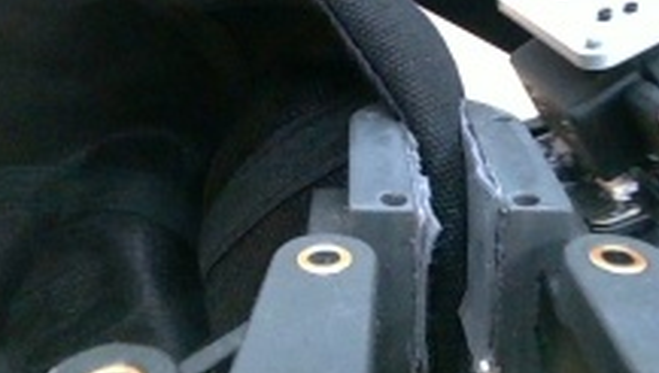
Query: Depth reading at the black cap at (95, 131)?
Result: 19.0 cm
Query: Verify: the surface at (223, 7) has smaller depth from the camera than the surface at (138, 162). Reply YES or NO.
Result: YES
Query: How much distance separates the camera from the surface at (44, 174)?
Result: 19.1 cm
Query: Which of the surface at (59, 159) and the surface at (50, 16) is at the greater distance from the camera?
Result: the surface at (59, 159)
